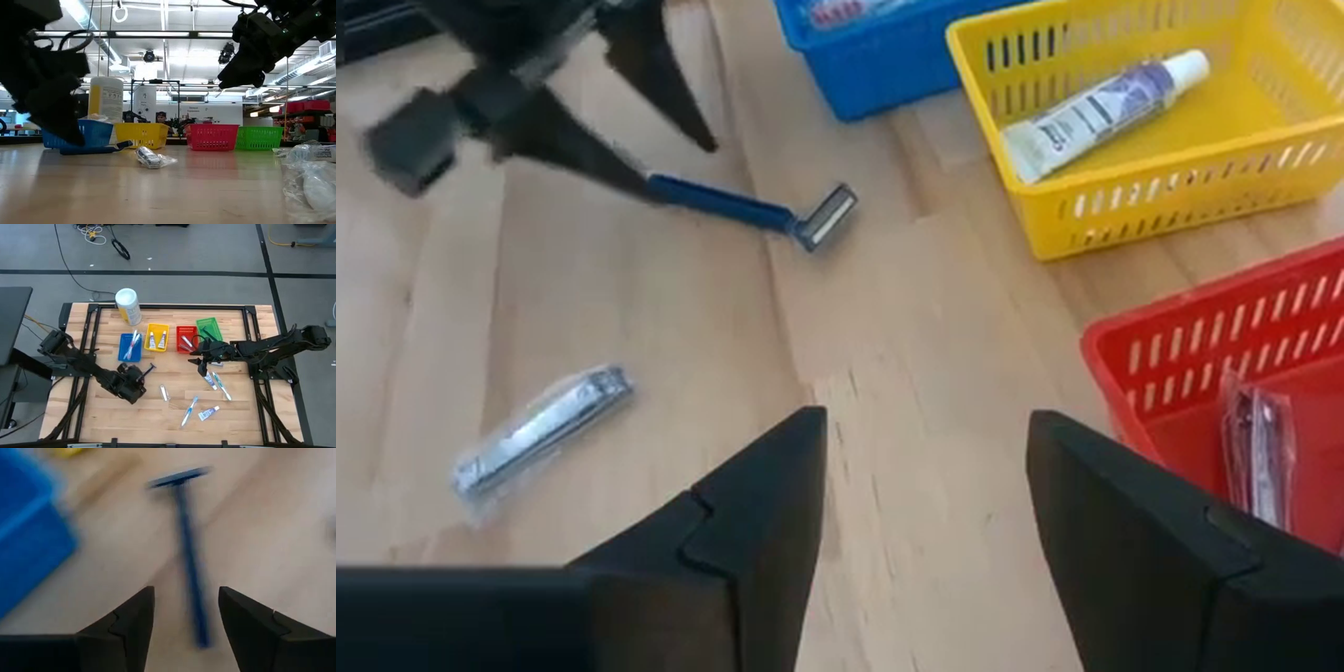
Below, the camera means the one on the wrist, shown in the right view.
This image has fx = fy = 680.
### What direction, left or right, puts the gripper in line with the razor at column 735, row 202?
To center on the razor at column 735, row 202, the arm must translate left.

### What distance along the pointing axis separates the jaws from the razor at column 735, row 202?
To be level with the razor at column 735, row 202, the gripper must still advance 23.3 centimeters.

